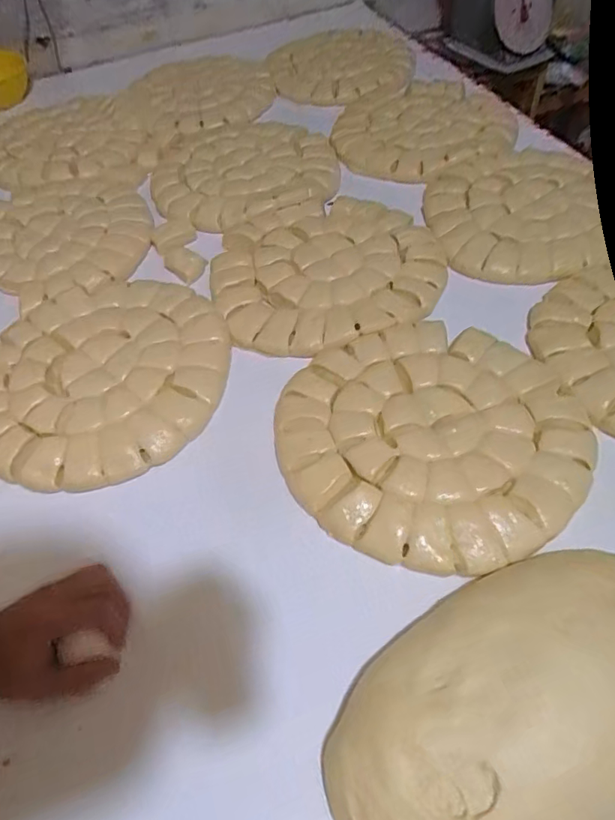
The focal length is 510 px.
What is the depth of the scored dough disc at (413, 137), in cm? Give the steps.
Endpoints: (337, 158), (505, 104)
Actual span ~ 30.8 cm
Apparent span = sqrt((505 - 337)**2 + (158 - 104)**2) = 176 px
Depth = focal length * actual span / apparent span = 510 * 30.8 / 176 = 89.2 cm
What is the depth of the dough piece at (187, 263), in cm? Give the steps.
Endpoints: (167, 250), (201, 276)
Actual span ~ 6.2 cm
Apparent span = sqrt((201 - 167)**2 + (276 - 250)**2) = 43 px
Depth = focal length * actual span / apparent span = 510 * 6.2 / 43 = 73.5 cm
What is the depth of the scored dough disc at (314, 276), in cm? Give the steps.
Endpoints: (219, 309), (435, 237)
Actual span ~ 31.1 cm
Apparent span = sqrt((435 - 219)**2 + (309 - 237)**2) = 228 px
Depth = focal length * actual span / apparent span = 510 * 31.1 / 228 = 69.6 cm
